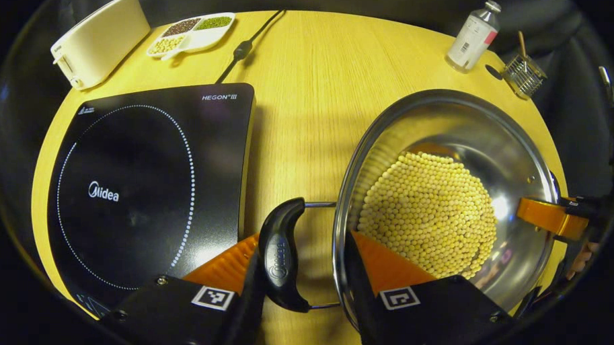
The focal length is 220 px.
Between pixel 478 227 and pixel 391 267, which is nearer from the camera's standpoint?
pixel 391 267

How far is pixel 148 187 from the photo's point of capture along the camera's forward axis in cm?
13.6

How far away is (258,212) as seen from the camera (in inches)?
7.23

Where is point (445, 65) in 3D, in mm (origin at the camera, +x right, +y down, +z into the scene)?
(252, -210, 281)

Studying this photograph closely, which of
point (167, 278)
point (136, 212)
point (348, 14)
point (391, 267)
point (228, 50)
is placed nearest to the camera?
point (167, 278)

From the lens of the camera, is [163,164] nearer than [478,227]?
Yes

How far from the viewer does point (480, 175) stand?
0.199 meters

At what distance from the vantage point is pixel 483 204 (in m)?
0.191

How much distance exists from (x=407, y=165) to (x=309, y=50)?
0.224 meters

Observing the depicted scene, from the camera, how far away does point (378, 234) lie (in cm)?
17.8

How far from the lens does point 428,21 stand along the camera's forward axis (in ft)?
1.034

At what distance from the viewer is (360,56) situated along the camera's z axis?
26.6 centimetres

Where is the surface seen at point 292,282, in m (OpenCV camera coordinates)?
(-0.008, 0.071, 0.107)

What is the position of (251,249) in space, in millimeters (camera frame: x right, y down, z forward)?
(-34, 56, 124)

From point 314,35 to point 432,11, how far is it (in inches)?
12.19

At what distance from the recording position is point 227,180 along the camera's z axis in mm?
147

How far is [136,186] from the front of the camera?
5.28 inches

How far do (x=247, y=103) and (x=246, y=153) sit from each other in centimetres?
5.2

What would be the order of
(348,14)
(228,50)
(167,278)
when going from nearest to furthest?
(167,278)
(228,50)
(348,14)

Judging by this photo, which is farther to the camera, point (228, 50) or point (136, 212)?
point (228, 50)

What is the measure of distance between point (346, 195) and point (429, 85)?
25.9cm

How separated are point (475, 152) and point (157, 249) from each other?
1.070 ft

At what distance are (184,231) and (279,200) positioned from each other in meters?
0.088
